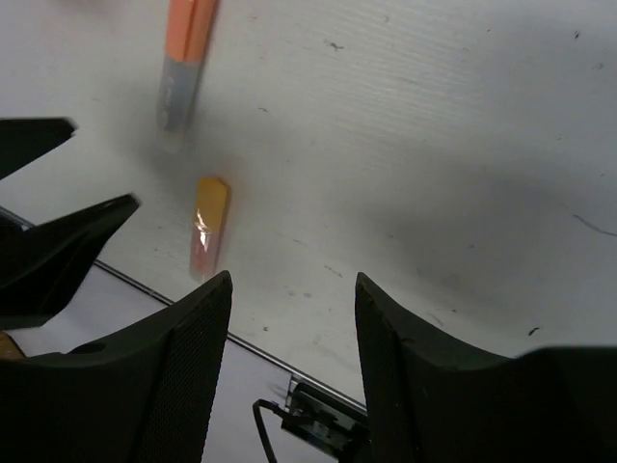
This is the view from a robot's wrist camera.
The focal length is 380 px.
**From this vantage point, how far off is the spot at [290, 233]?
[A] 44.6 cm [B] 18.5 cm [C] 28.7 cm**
[C] 28.7 cm

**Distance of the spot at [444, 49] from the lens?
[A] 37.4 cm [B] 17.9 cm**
[B] 17.9 cm

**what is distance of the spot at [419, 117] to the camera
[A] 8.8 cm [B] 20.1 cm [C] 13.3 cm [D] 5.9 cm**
[B] 20.1 cm

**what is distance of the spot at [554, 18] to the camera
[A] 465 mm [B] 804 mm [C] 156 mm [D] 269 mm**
[C] 156 mm

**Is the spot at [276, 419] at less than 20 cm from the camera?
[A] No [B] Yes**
[A] No

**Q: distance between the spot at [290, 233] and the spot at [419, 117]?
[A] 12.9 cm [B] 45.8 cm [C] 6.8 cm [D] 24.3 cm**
[A] 12.9 cm

